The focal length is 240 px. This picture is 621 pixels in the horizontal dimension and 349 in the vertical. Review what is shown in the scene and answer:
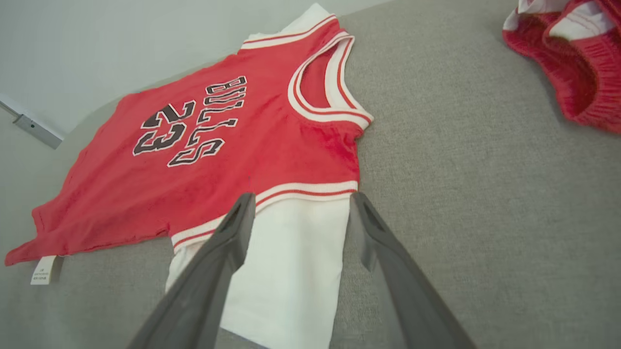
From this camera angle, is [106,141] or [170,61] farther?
[170,61]

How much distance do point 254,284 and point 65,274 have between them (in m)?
0.238

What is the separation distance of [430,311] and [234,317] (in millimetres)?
152

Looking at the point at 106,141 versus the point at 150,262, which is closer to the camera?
the point at 150,262

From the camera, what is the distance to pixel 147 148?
0.944ft

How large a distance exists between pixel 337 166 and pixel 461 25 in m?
0.211

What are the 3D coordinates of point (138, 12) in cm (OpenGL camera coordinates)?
(-39.6, 37.2, -51.9)

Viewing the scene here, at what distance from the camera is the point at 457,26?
24.0cm

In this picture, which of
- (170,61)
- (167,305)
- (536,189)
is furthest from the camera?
(170,61)

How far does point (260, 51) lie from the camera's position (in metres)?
0.338

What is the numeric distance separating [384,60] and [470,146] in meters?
0.129

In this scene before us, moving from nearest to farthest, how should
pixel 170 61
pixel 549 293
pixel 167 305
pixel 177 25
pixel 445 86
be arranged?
pixel 167 305 < pixel 549 293 < pixel 445 86 < pixel 177 25 < pixel 170 61

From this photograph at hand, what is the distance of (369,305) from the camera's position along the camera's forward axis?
144 mm

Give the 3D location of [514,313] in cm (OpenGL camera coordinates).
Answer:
(10.8, -7.4, -11.9)

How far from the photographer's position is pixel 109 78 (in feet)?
2.176

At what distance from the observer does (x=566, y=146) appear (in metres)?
0.145

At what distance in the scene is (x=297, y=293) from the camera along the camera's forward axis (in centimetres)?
15.4

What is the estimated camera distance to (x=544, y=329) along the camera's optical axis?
4.37 inches

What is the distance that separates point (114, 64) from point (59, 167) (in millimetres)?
387

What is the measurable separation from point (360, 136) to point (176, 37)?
23.52 inches

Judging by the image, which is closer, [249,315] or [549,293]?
[549,293]

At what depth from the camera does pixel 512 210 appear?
0.139m

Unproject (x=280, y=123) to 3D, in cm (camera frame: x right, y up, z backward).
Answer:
(-2.8, 4.9, -22.7)
